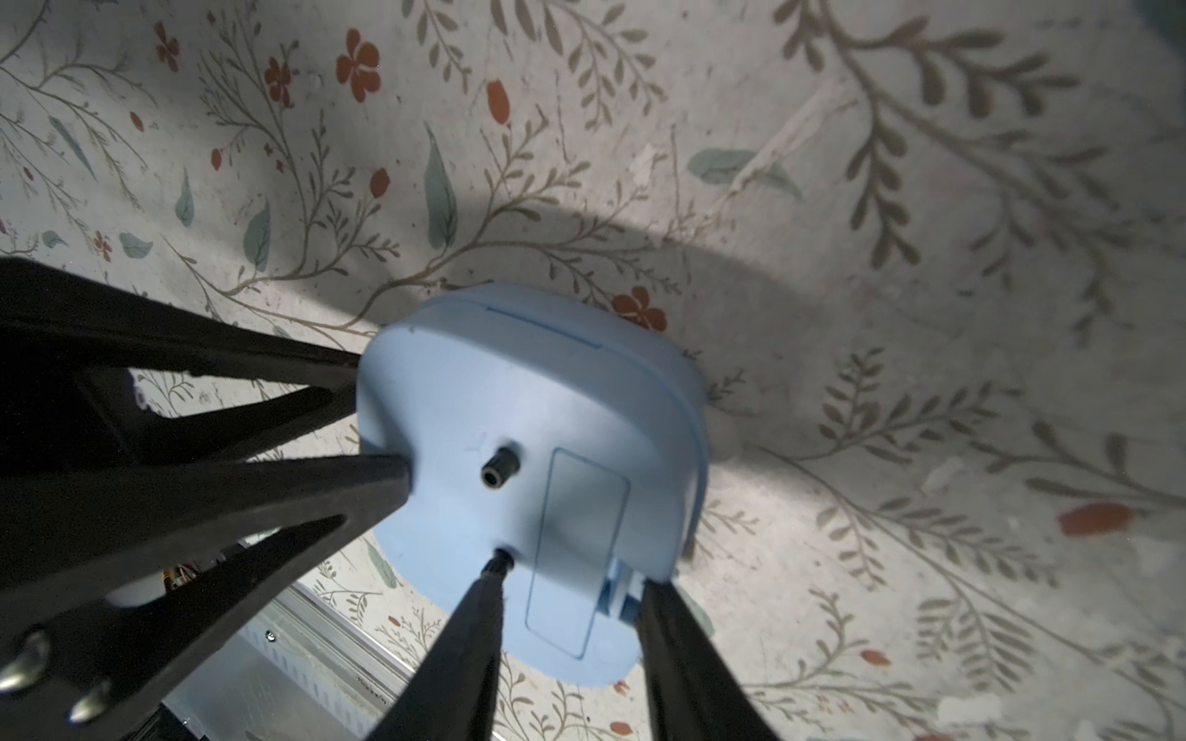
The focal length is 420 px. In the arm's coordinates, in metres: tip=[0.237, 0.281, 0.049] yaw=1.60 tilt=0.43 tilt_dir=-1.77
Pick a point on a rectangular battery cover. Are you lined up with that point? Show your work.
Rectangular battery cover: at (577, 546)
Going straight down, the gripper lands at: (581, 592)
Offset right in the picture ≈ -0.001 m
Offset up in the picture ≈ 0.013 m
Picture right, in the arm's axes = (cos(yaw), sin(yaw)) = (cos(1.60), sin(1.60)) = (-0.029, 1.000)
Picture up, in the arm's axes = (-sin(yaw), cos(yaw)) = (-1.000, -0.029)
Move = offset right × picture right + offset up × picture up = -0.001 × (-0.029, 1.000) + 0.013 × (-1.000, -0.029) = (-0.013, -0.001) m
Goal = tip + move = (0.237, 0.281) + (-0.013, -0.001) = (0.224, 0.280) m
Length of the move = √((-0.013)² + (-0.001)²) = 0.013 m
Lined up (within 0.02 m)? 0.013 < 0.02, so yes
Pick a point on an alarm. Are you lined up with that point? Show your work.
Alarm: at (532, 397)
Going straight down, the gripper lands at: (581, 592)
Offset right in the picture ≈ -0.011 m
Offset up in the picture ≈ 0.045 m
Picture right, in the arm's axes = (cos(yaw), sin(yaw)) = (cos(1.60), sin(1.60)) = (-0.029, 1.000)
Picture up, in the arm's axes = (-sin(yaw), cos(yaw)) = (-1.000, -0.029)
Move = offset right × picture right + offset up × picture up = -0.011 × (-0.029, 1.000) + 0.045 × (-1.000, -0.029) = (-0.045, -0.012) m
Goal = tip + move = (0.237, 0.281) + (-0.045, -0.012) = (0.192, 0.269) m
Length of the move = √((-0.045)² + (-0.012)²) = 0.047 m
Lined up (within 0.02 m)? 0.047 ≥ 0.02, so no
